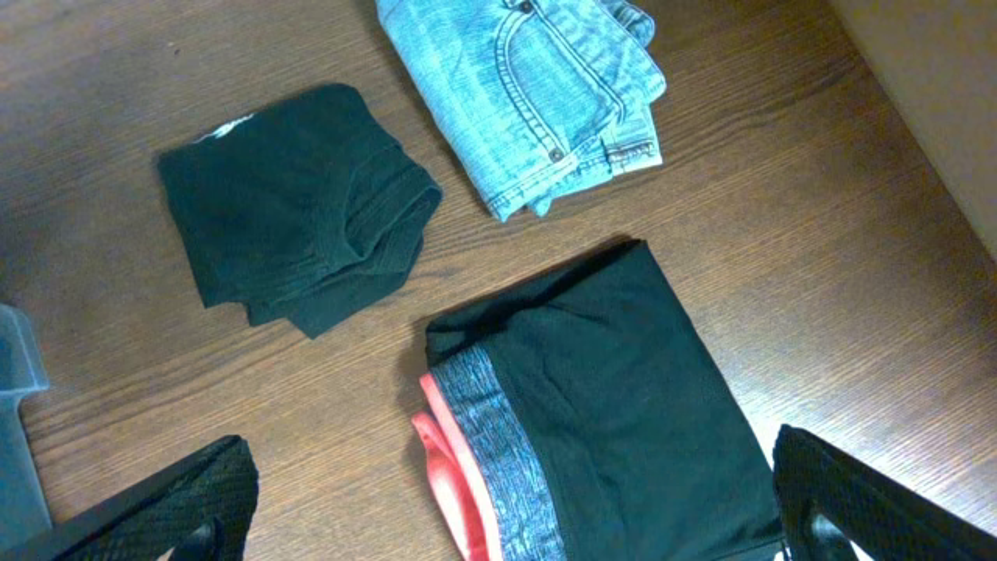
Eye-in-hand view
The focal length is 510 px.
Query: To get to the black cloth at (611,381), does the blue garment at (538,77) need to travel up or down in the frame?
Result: Down
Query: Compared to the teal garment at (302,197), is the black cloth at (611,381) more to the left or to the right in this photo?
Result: Right
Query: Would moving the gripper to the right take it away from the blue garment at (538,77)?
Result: No
